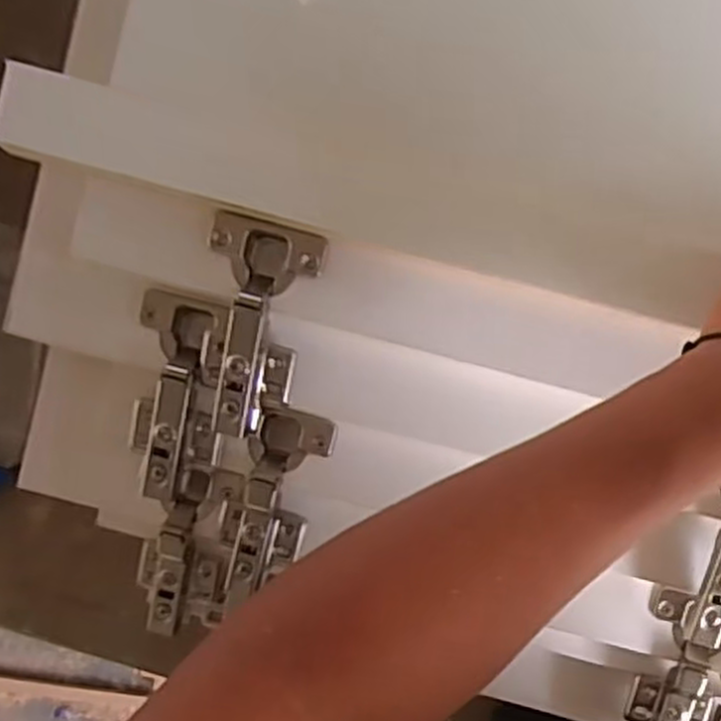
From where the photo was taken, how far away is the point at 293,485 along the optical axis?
47.0cm

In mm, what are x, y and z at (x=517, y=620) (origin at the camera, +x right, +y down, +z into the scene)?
(57, 94, 263)

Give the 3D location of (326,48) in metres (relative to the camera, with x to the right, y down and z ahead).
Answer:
(-0.012, -0.156, 0.473)

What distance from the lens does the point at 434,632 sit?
24.7cm

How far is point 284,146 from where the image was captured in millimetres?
484

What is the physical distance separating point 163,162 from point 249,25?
8.3 cm

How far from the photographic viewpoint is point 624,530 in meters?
0.278

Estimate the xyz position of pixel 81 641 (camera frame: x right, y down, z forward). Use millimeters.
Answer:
(-200, 211, 572)

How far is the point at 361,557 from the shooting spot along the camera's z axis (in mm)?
258

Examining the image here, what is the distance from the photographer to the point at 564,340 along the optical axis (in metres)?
0.410

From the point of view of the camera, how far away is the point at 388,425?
46.7 centimetres

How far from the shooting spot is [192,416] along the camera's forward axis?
46.2 centimetres

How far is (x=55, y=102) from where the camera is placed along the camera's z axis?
46.8cm
